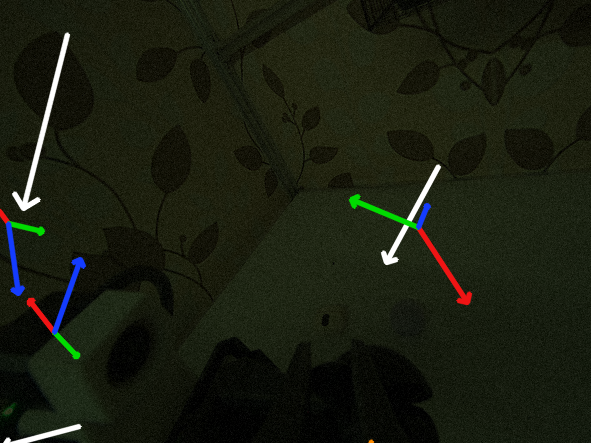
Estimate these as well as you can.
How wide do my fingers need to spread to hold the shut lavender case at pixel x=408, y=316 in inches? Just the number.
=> 1.9
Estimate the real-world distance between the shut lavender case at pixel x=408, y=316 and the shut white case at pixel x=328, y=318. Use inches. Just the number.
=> 5.0
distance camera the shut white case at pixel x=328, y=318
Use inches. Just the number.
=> 16.0
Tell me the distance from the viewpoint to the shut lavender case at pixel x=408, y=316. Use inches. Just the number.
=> 14.1
